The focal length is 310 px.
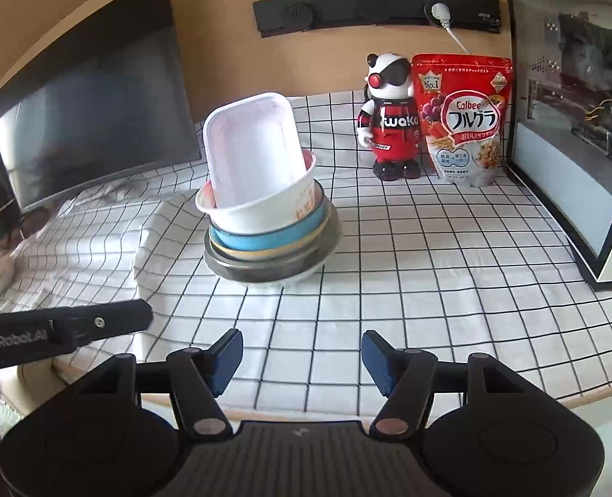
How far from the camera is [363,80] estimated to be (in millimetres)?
567

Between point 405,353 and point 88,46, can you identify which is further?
point 88,46

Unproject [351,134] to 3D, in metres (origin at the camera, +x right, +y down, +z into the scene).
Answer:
(0.098, -0.245, 0.629)

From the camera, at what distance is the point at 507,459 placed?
0.124ft

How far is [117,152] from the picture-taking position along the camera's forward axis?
59.5 cm

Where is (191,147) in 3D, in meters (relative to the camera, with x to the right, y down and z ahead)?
(-0.231, -0.207, 0.574)

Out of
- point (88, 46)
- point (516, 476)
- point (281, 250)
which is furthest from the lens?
point (88, 46)

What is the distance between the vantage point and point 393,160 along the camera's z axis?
567mm

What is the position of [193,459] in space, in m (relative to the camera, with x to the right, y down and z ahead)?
(-0.020, 0.038, 0.043)

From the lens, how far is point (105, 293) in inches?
17.02

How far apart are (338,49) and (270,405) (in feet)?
2.050

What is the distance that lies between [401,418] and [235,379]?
27.0 centimetres

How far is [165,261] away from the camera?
469 mm

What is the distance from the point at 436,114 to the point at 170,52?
0.506 m

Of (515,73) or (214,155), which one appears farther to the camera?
(515,73)

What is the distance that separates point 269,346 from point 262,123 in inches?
10.70

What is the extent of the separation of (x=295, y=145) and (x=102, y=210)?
50.3 centimetres

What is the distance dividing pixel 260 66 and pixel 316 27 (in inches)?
5.88

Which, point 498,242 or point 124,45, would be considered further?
point 124,45

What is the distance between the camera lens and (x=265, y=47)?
1.801 feet

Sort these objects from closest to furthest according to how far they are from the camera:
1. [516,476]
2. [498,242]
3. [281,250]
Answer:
[516,476], [281,250], [498,242]

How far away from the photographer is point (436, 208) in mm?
481

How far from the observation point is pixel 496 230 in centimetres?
41.3
